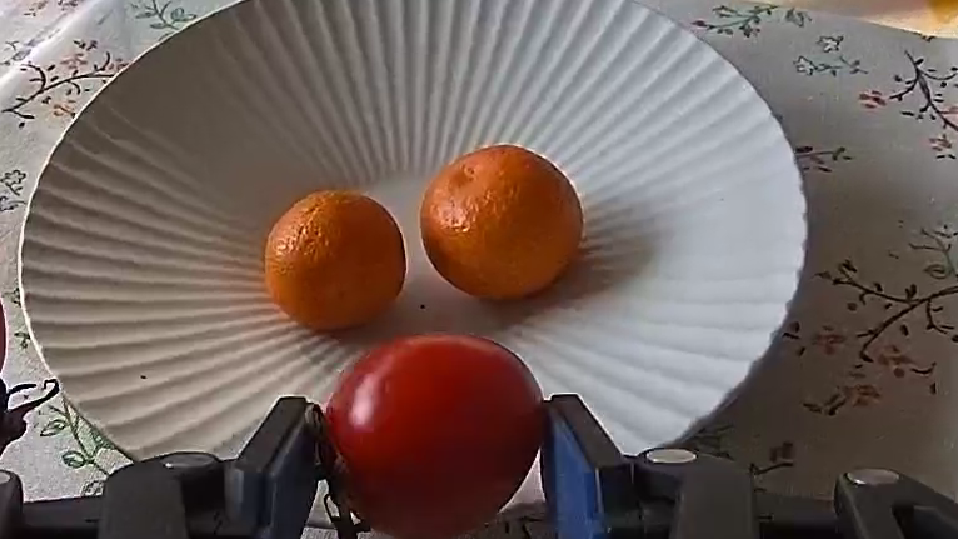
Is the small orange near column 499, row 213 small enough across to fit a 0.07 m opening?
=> yes
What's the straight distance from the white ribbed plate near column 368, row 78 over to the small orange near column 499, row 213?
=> around 0.091 m
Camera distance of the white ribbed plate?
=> around 0.303 m
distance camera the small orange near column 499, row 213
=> around 0.232 m
